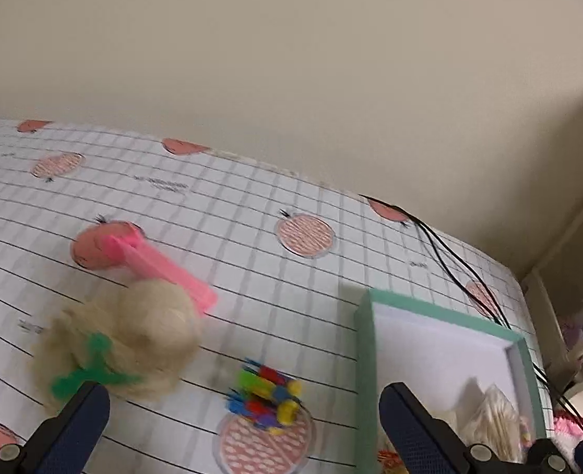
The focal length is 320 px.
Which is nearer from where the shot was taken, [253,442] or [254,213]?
[253,442]

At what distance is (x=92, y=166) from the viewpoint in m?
0.333

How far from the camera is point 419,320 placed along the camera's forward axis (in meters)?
0.299

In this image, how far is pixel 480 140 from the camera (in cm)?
38.8

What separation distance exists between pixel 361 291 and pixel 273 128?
24.0cm

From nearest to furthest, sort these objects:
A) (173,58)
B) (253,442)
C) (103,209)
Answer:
1. (253,442)
2. (103,209)
3. (173,58)

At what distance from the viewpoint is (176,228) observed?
0.296 metres

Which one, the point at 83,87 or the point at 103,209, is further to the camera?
the point at 83,87

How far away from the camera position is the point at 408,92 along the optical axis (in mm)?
371

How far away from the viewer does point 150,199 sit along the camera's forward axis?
317mm

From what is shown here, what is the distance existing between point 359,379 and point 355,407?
23 millimetres

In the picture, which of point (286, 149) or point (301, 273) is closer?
point (301, 273)

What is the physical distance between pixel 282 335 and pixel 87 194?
25.3cm

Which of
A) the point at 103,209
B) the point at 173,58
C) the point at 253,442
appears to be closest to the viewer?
the point at 253,442

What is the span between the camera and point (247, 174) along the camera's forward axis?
404 millimetres

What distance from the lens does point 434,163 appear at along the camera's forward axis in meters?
0.420

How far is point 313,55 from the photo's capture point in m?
0.359

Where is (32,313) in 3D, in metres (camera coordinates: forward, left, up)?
(0.183, 0.197, -0.051)

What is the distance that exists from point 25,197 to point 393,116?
455 millimetres

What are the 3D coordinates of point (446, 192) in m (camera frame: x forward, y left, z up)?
(0.443, -0.233, 0.074)

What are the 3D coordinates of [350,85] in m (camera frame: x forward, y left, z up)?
(0.378, -0.080, 0.196)

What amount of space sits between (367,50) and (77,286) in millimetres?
405
